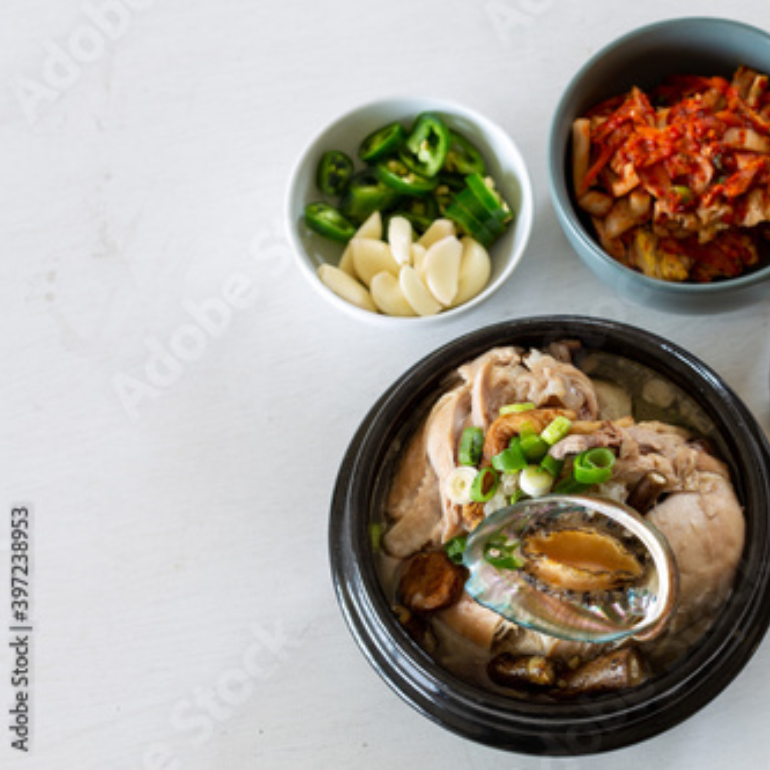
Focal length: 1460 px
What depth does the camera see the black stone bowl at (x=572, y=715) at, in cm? Around 50.6 cm
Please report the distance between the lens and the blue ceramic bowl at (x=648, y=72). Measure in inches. Around 23.9 in
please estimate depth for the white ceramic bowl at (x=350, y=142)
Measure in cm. Around 61.2 cm
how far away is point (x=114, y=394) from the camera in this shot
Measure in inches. Around 24.0 in
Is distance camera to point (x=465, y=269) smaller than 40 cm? No
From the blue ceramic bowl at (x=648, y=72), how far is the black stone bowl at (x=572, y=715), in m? Around 0.266 m
